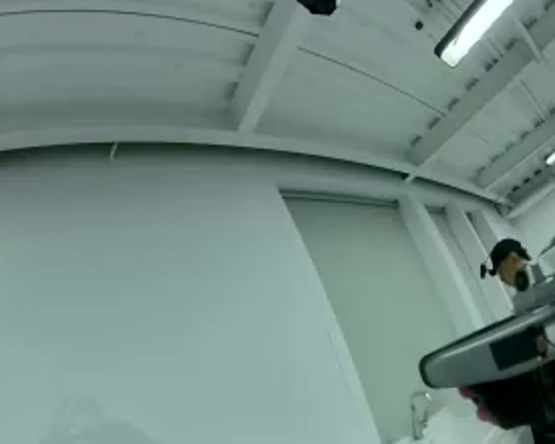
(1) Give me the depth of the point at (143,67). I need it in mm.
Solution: The camera is 1389 mm from the point at (143,67).
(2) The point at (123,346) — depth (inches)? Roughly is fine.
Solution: About 37 in from the camera.
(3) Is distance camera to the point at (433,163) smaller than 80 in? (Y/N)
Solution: N.
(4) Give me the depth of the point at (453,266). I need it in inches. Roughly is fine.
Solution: Roughly 102 in.
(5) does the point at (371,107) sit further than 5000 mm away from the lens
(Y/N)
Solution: N.
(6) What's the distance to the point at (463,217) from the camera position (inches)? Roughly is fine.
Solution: That's 130 in.
